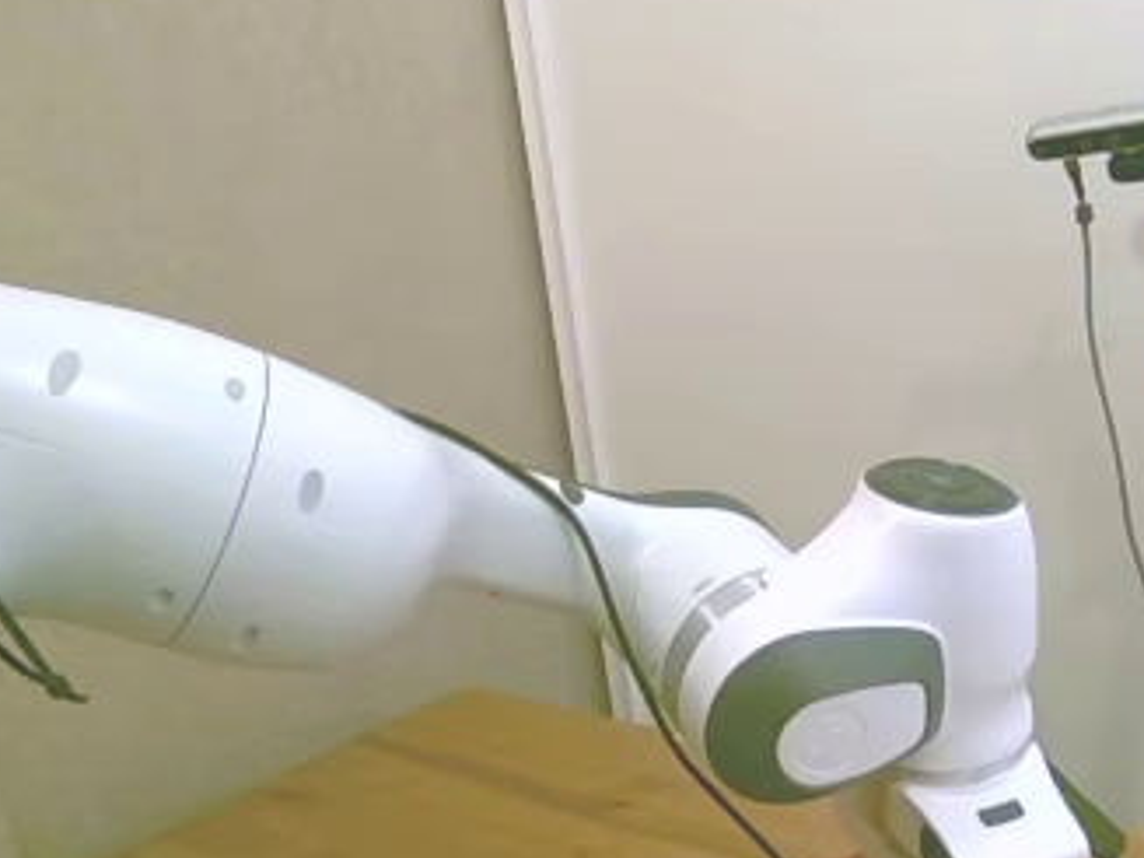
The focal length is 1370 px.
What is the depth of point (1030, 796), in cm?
62.8
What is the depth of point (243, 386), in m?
0.442
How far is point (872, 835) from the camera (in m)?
0.741
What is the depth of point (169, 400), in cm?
42.4
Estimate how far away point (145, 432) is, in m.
0.417
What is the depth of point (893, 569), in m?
0.575
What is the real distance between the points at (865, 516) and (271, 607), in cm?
25.9
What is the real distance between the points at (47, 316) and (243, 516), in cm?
8.4
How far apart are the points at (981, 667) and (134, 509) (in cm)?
35.6
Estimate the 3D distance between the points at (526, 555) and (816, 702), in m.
0.149
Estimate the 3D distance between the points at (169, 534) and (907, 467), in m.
0.322
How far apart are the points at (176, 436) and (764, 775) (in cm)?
27.3
